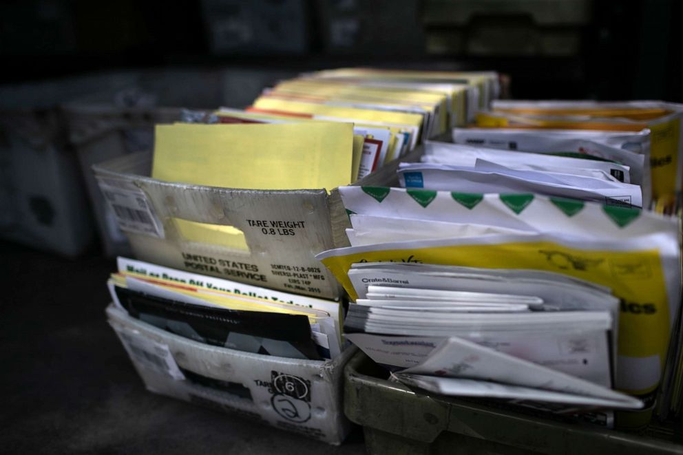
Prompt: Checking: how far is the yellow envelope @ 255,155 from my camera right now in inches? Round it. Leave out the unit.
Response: 34

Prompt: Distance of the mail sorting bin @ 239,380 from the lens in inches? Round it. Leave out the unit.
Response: 35

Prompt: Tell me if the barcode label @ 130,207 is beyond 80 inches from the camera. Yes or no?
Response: No.

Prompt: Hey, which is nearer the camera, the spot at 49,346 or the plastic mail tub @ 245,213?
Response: plastic mail tub @ 245,213

